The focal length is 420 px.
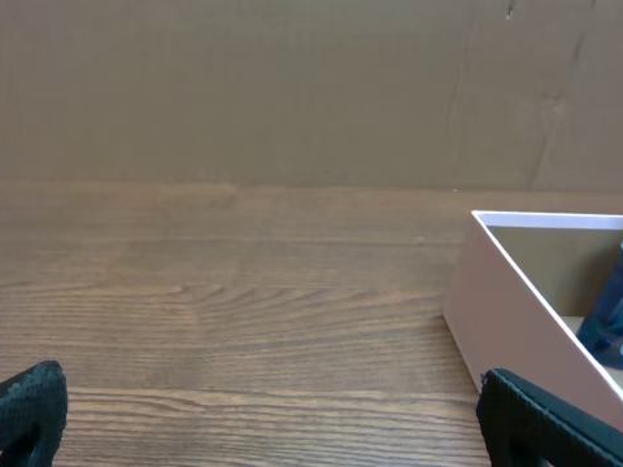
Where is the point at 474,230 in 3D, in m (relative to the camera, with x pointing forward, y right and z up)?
(0.325, 0.121, 0.002)

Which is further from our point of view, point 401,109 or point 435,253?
point 401,109

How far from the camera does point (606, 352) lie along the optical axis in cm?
33.6

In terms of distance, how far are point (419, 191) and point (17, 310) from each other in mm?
511

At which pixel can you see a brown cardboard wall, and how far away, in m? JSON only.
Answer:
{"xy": [251, 91], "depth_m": 0.541}

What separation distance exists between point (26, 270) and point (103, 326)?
5.11 inches

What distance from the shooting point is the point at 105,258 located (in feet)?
1.384

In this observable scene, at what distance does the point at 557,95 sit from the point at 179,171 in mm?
520

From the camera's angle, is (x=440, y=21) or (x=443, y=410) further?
(x=440, y=21)

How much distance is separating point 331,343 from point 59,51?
48.1 cm

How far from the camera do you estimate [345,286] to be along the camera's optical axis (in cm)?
41.1

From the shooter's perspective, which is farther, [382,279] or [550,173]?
[550,173]

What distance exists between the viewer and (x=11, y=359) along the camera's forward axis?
298mm

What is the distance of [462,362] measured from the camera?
335 mm

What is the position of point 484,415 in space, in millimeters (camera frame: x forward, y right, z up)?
(97, 38, -41)

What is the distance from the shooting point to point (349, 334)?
353mm

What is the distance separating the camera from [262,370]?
0.312 meters

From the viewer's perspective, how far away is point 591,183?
651mm
